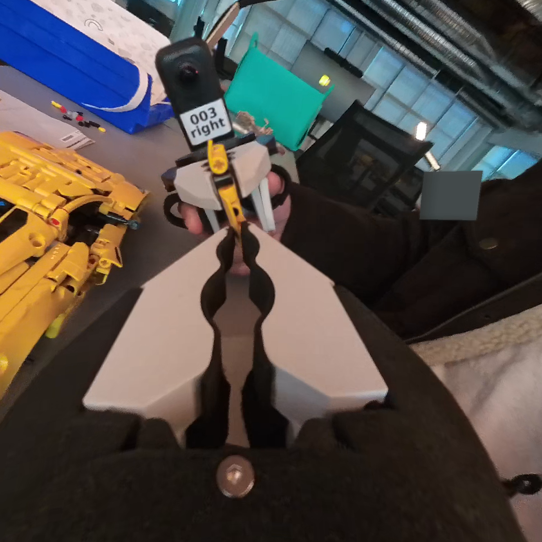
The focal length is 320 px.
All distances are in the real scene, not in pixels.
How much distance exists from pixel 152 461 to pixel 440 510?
4.4 cm

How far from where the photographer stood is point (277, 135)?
1.386m

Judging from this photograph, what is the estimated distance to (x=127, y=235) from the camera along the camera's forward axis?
300 mm

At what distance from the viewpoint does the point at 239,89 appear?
131.7 centimetres

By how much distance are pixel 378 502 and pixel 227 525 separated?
0.022 metres

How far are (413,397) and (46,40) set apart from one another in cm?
62.6

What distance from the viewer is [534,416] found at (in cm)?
26.4

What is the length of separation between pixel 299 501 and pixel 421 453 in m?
0.025

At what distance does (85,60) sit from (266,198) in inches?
17.90

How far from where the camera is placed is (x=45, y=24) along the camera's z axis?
1.341 ft

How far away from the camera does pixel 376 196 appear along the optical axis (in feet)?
4.230

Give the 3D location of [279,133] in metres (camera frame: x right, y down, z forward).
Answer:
(0.024, -0.621, 1.381)

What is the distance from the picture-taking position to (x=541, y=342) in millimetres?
281

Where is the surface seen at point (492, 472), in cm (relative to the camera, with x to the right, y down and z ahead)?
(3.7, 3.4, 6.0)

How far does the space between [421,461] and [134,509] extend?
48 mm

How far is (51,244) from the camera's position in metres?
0.175

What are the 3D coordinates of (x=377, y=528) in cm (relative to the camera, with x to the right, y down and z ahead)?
(1.4, 3.6, 4.8)

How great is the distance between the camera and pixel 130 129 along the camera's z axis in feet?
1.620
